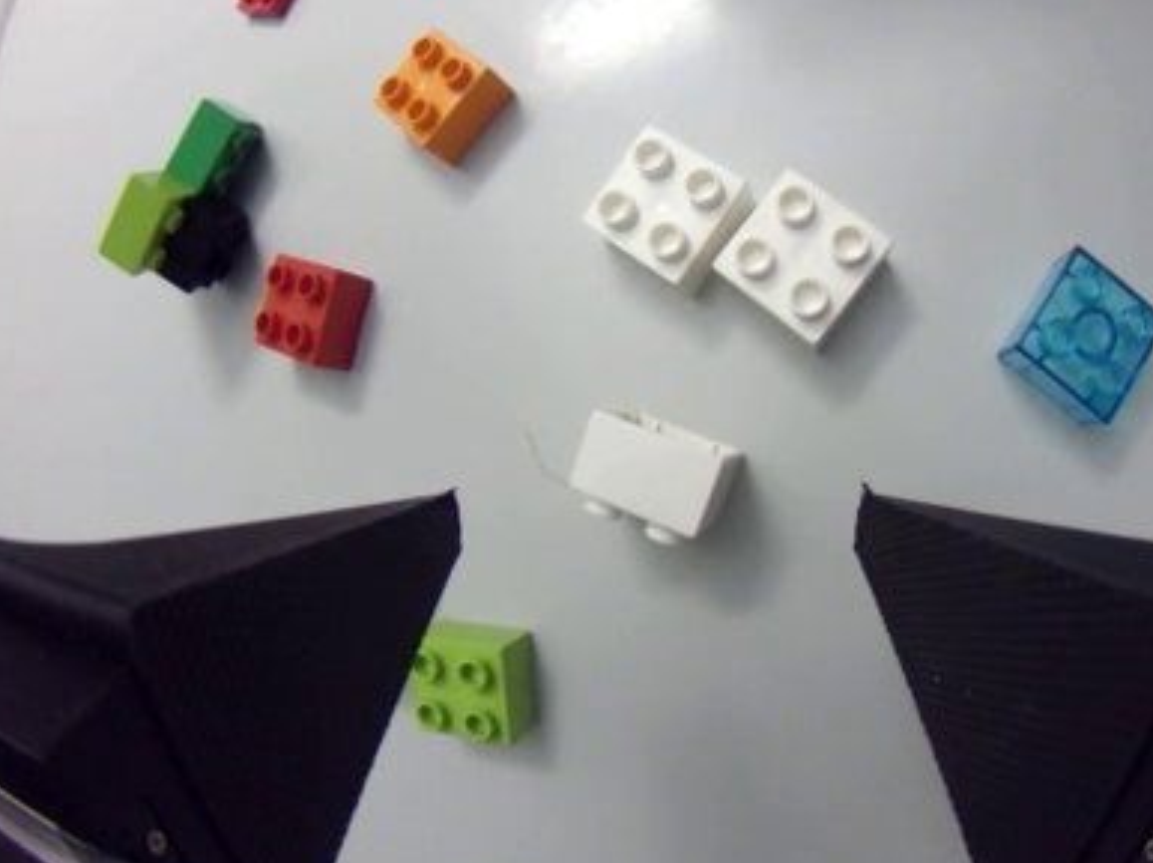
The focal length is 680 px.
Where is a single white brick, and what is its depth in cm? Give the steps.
Location: (658, 473)
Opposite edges: (580, 448), (722, 505)
Apparent span = √((722 − 580)² + (505 − 448)²) = 153 px
Physical span ≈ 3.4 cm
Depth = focal length × physical span / apparent span = 680 × 3.4 / 153 = 15.1 cm
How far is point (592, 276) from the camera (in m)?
0.19
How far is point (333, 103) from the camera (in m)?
0.23
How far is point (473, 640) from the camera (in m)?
0.17
